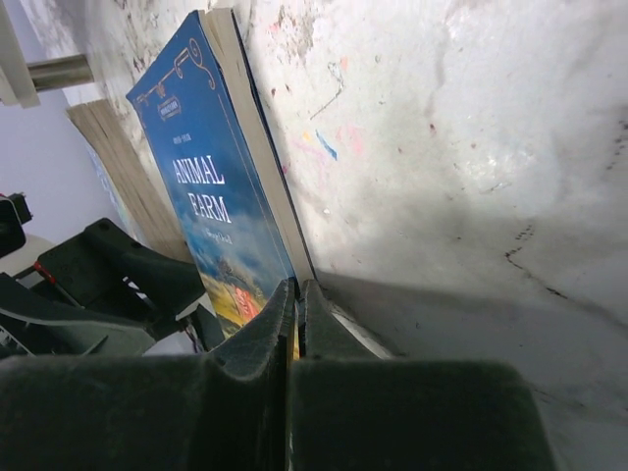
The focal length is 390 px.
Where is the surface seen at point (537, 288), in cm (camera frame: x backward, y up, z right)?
(-7.4, -1.0, 4.3)

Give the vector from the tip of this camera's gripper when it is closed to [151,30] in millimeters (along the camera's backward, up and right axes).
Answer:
(-36, 121, -75)

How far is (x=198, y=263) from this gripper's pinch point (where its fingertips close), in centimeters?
13.1

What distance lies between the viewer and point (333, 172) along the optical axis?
0.113m

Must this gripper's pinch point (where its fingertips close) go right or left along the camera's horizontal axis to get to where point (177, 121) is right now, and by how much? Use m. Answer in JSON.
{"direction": "left", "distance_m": 0.057}

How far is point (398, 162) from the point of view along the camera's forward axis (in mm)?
90

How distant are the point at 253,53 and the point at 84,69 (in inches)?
12.59

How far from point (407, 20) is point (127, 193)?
313 mm

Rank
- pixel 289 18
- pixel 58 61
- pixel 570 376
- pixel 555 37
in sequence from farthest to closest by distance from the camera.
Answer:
pixel 58 61 > pixel 289 18 > pixel 570 376 > pixel 555 37

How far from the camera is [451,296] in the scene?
0.095m

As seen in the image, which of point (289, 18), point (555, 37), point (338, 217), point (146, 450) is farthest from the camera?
point (338, 217)

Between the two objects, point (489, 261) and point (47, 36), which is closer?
point (489, 261)

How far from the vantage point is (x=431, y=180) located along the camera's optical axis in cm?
8.5

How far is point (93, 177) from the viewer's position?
701 millimetres

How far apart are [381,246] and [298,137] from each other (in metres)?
0.043

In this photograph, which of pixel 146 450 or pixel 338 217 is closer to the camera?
pixel 146 450

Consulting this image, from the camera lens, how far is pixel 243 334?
0.093m

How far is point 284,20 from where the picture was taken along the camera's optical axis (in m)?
0.102

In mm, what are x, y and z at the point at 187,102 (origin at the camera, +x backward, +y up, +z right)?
(-153, 54, -52)

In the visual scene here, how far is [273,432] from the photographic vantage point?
63mm

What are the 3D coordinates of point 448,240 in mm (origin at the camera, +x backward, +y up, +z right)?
(-88, -1, 30)

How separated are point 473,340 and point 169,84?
150 mm

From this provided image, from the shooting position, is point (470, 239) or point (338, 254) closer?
point (470, 239)

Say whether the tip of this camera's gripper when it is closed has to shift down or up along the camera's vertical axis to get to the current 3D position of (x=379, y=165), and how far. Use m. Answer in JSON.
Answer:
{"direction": "up", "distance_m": 0.038}

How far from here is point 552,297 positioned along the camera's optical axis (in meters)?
0.072

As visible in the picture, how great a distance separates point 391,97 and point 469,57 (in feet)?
0.067

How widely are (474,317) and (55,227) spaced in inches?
30.57
